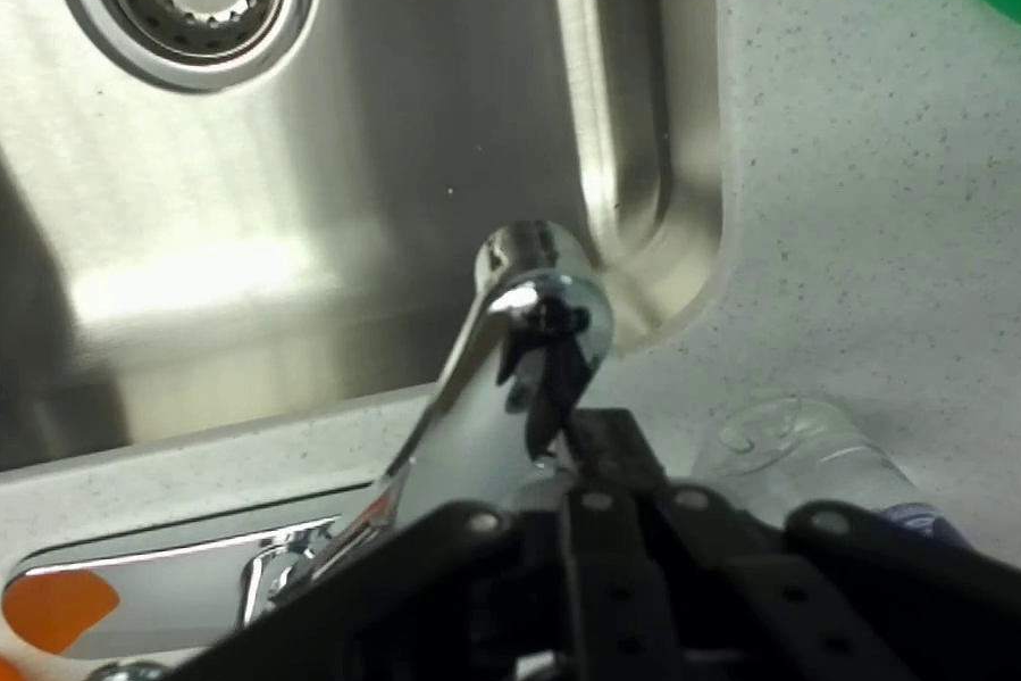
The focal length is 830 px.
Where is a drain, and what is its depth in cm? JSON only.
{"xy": [194, 11], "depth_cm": 41.3}
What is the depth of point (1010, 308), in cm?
32.7
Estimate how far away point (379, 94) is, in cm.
42.3
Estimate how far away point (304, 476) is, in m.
0.341
